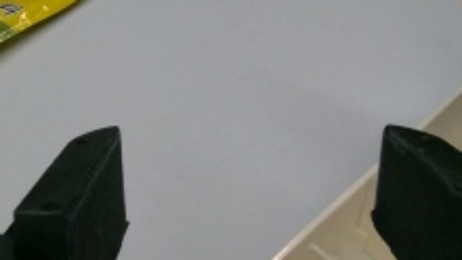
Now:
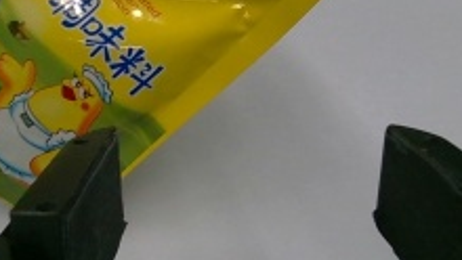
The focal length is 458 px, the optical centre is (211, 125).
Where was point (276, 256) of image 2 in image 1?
[78, 100]
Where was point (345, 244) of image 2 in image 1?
[125, 83]
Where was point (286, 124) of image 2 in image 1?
[81, 29]
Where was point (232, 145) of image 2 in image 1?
[41, 49]
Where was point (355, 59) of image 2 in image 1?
out of view
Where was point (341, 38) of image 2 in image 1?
out of view
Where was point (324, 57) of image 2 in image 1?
out of view
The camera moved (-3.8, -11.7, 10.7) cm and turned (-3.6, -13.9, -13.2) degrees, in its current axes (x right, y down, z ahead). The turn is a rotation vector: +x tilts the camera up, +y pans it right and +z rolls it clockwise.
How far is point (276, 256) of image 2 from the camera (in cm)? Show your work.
Match in image 1: (78, 100)
Lens distortion: small
With the camera's turn undone = (78, 100) rotated by (3.6, 13.9, 13.2) degrees = (203, 56)
Shift in y = 56 - 256 = -200 px
Pixels from centre = 56 - 125 = -69 px
Depth = (focal length * move down - pixels from centre * move ahead) / shift = (458 * (-11.7) - (-69) * 10.7) / (-200) = (-5358.6 - (-738.3)) / (-200) = -4620.3 / (-200) = 23.1 cm
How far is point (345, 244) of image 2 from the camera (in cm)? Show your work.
Match in image 1: (125, 83)
Lens distortion: small
With the camera's turn undone = (125, 83) rotated by (3.6, 13.9, 13.2) degrees = (251, 49)
Shift in y = 49 - 244 = -195 px
Pixels from centre = 49 - 125 = -76 px
Depth = (focal length * move down - pixels from centre * move ahead) / shift = (458 * (-11.7) - (-76) * 10.7) / (-195) = (-5358.6 - (-813.2)) / (-195) = -4545.4 / (-195) = 23.3 cm
